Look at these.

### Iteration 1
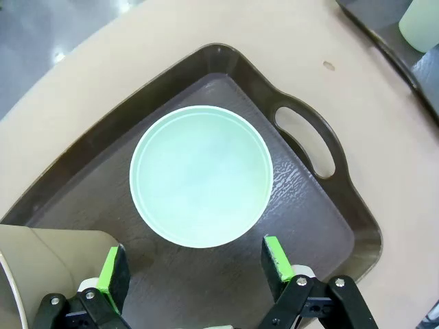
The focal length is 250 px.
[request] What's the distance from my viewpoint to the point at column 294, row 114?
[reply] 0.255m
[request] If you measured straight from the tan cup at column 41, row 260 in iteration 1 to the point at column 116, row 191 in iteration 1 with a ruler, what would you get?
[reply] 0.143m

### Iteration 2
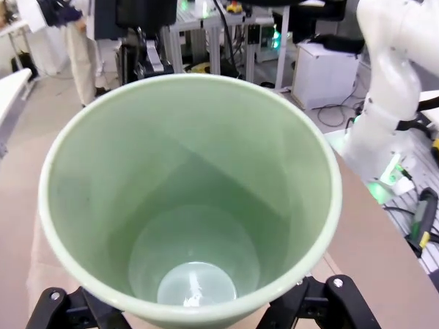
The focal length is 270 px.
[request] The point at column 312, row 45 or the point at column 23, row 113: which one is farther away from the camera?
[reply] the point at column 23, row 113
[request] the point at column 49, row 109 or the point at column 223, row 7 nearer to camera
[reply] the point at column 223, row 7
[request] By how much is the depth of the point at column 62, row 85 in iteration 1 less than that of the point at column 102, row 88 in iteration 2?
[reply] 2.023m
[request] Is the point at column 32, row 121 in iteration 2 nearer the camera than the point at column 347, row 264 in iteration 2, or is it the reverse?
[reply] the point at column 347, row 264 in iteration 2
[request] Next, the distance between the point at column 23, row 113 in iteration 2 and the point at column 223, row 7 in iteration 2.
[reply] 2.146m
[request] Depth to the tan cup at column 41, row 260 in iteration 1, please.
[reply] 0.109m
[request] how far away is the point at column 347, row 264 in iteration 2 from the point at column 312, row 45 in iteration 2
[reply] 1.915m
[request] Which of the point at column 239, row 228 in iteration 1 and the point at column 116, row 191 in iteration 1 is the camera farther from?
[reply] the point at column 116, row 191 in iteration 1
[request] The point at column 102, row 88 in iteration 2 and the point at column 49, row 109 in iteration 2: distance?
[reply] 0.569m
